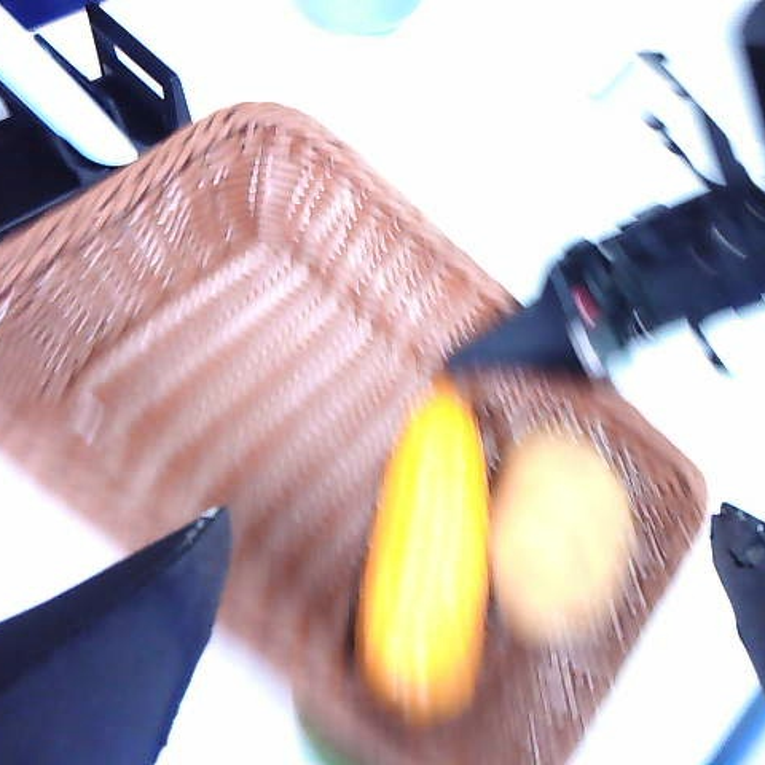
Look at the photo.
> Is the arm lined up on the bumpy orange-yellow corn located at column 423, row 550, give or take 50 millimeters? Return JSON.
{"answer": false}
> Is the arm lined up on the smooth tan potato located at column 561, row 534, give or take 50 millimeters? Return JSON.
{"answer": false}
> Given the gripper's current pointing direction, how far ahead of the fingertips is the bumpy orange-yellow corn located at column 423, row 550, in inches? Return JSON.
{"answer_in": 5.3}
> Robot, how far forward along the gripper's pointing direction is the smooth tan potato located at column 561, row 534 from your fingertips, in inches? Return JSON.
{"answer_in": 6.1}
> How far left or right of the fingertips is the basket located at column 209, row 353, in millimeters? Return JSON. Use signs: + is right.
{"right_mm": -137}
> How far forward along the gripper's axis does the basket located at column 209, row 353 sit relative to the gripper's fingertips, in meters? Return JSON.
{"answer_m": 0.243}
